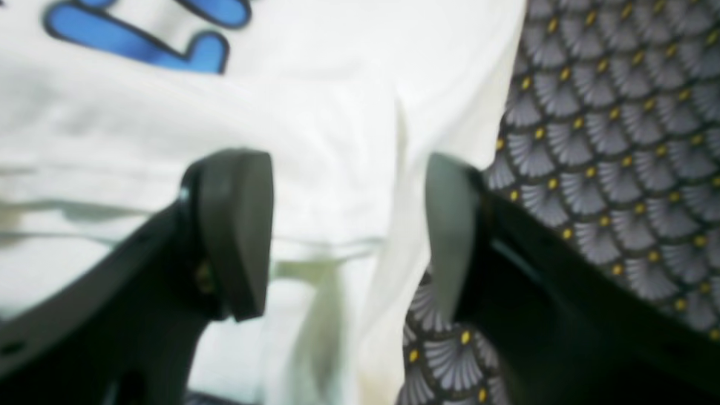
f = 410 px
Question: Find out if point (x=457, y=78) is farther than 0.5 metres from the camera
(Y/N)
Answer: N

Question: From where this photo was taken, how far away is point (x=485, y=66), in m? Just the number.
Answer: 0.210

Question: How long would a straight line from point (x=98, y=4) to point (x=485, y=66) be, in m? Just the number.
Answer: 0.177

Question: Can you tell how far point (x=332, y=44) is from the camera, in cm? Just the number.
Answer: 19.3

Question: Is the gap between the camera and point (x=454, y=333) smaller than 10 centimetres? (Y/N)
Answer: N

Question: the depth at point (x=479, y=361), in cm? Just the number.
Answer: 19.8

